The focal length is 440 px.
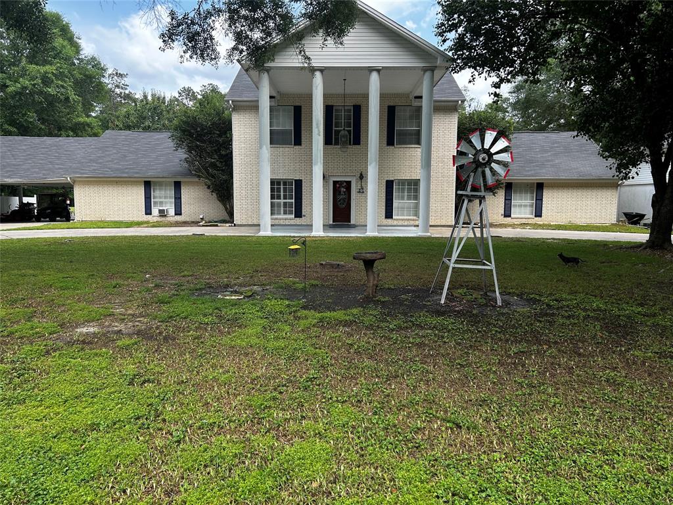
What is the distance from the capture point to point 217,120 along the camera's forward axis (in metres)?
19.7

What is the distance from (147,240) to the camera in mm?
13188

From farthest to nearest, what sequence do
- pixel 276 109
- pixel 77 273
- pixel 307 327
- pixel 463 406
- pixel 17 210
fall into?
pixel 17 210
pixel 276 109
pixel 77 273
pixel 307 327
pixel 463 406

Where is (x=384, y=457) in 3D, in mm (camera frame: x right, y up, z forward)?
(260, -1116, 2404)

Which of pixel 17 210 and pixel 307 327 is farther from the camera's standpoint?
pixel 17 210

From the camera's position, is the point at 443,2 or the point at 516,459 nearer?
the point at 516,459

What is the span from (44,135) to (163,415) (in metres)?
39.3

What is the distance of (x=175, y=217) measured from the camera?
21281mm

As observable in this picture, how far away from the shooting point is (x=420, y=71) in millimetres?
15320

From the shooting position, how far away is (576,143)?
2364 cm

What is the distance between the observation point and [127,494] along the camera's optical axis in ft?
6.89

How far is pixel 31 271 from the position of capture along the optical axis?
7.82 meters

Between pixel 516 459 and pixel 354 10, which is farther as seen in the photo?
pixel 354 10

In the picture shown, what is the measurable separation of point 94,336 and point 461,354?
3528 millimetres

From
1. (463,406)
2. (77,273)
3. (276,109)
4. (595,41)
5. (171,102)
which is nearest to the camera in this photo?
(463,406)

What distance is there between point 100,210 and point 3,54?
69.3 ft

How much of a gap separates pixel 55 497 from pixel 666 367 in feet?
14.4

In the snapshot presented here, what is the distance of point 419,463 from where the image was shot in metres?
2.36

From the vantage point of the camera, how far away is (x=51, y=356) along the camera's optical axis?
12.4 feet

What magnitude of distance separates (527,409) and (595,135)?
1191 cm

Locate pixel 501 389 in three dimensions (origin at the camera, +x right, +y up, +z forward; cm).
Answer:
(122, -101, 326)

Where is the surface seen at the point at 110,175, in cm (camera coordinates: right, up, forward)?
(-1057, 362, 2066)

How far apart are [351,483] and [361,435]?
0.43m
